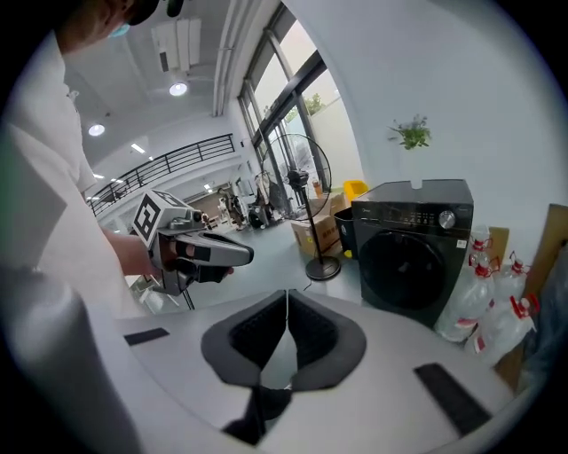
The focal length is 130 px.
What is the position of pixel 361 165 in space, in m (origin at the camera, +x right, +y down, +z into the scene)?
(0.782, -0.655, 1.216)

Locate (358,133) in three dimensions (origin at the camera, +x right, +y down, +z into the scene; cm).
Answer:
(72.0, -94.4, 107.5)

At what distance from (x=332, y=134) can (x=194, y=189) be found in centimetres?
521.0

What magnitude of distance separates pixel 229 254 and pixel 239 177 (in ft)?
17.38

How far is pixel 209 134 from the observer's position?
149.94 inches

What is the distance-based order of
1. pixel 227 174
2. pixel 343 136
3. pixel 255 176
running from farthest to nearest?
pixel 227 174 > pixel 255 176 > pixel 343 136

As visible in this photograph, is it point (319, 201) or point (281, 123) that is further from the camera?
point (281, 123)

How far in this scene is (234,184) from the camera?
4967mm

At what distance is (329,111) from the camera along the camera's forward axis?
4.757 ft

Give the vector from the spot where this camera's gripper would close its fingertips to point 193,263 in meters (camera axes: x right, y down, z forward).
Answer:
(-0.144, 0.005, 0.081)

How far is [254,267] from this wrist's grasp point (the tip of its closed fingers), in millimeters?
2091

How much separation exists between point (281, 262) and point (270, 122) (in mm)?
2986

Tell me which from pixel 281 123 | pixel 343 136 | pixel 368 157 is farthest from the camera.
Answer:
pixel 281 123

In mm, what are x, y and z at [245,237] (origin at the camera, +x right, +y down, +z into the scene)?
(-1138, 251, 3610)

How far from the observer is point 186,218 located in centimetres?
19.4

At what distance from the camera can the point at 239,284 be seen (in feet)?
5.77

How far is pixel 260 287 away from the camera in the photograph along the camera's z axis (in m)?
1.57

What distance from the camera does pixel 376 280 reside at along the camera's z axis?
757 mm

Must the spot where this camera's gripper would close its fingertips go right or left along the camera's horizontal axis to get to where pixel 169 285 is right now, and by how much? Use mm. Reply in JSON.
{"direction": "left", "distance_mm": 180}

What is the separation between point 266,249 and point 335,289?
1559 millimetres

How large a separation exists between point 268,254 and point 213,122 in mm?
5091

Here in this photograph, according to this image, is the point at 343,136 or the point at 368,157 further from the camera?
the point at 343,136

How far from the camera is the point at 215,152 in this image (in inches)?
157.73

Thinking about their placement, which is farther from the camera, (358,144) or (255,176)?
(255,176)

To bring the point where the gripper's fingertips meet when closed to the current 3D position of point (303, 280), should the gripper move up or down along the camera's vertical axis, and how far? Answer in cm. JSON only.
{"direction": "down", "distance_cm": 54.1}

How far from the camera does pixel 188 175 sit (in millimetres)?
3876

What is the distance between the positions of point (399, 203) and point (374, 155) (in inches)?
35.74
